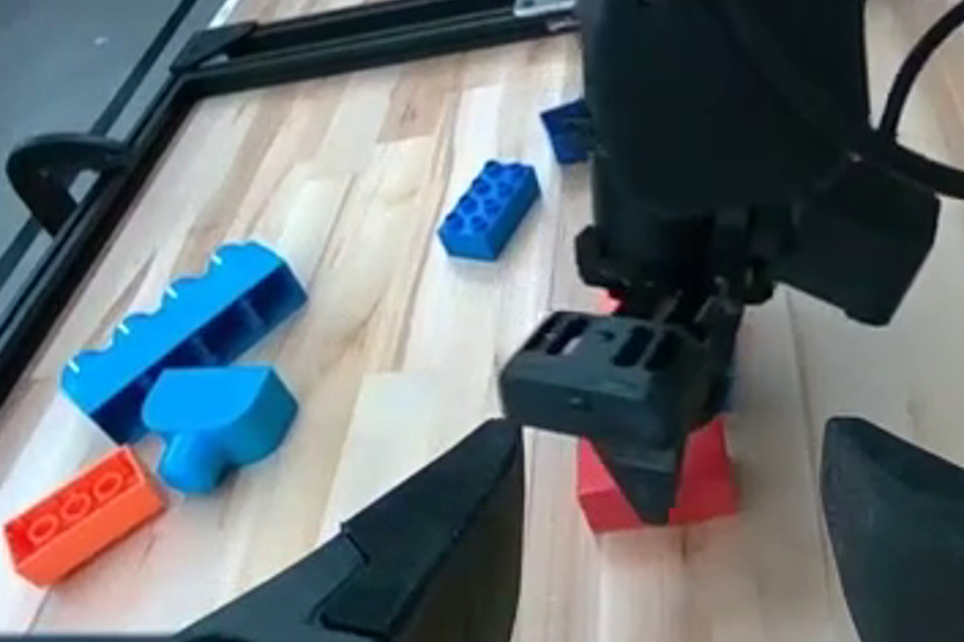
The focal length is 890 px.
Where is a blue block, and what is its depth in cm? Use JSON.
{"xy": [228, 304], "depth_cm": 47.8}
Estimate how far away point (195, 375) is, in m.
0.44
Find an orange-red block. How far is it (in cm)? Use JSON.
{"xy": [705, 501], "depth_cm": 35.5}
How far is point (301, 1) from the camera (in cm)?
81.5
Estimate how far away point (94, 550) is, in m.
0.41
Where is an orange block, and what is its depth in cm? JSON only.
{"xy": [80, 520], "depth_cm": 40.6}
